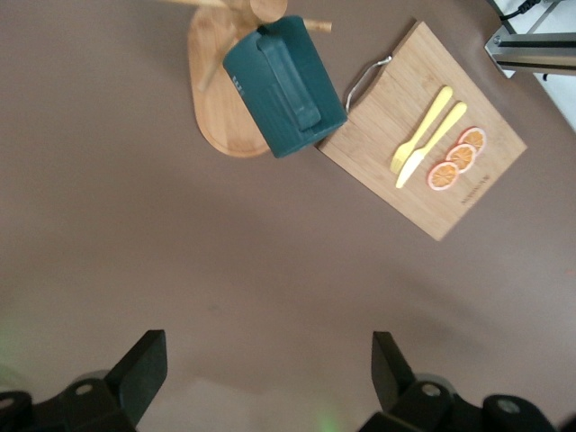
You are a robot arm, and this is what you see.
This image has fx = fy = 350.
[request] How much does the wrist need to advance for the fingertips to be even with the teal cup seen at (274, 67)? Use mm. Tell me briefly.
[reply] Approx. 112 mm.
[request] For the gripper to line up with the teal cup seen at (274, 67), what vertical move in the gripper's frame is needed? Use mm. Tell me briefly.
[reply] Around 167 mm up, I think.
